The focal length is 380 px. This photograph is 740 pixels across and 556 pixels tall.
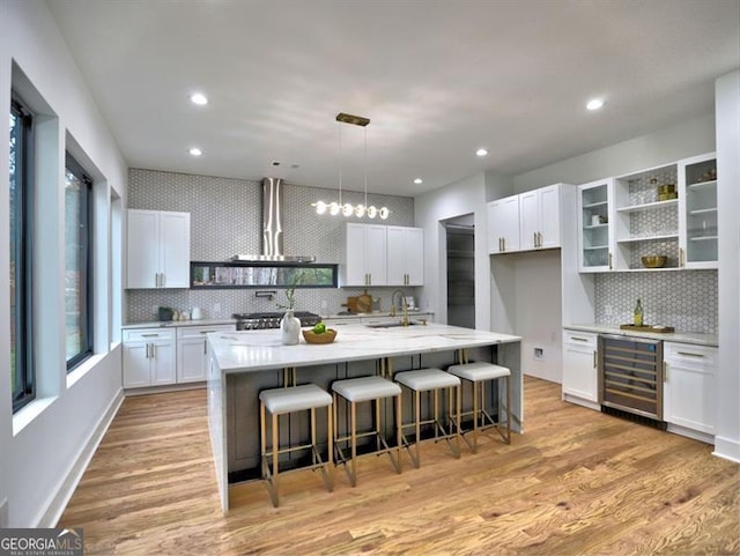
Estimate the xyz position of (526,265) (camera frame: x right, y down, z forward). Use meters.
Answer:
(2.19, -0.18, 5.29)

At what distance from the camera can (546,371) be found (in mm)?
5086

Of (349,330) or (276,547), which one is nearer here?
(276,547)

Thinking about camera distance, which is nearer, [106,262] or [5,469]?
[5,469]

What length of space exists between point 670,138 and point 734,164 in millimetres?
1101

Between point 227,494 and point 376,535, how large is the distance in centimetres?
92

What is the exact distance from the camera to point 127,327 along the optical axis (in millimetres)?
4430

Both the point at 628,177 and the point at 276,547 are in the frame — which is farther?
the point at 628,177

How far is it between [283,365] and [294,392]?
326 mm

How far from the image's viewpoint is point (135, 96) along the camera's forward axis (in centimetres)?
305

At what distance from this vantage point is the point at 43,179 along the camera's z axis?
7.27 feet

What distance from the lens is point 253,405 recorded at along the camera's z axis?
2723 mm

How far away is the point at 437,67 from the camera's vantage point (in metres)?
2.67

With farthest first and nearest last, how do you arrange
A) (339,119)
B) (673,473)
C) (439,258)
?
(439,258)
(339,119)
(673,473)

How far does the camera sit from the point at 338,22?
220 cm

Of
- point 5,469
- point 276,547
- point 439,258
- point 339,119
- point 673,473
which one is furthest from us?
point 439,258

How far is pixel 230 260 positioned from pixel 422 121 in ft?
10.7

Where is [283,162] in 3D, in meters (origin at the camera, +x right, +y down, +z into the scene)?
(-1.08, -1.46, 4.77)

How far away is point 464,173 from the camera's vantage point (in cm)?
538

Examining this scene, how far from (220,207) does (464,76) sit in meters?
3.94

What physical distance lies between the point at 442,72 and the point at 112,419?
432 cm

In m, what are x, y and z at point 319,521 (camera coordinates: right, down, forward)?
(-0.28, 1.38, 2.14)

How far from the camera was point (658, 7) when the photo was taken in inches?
83.0
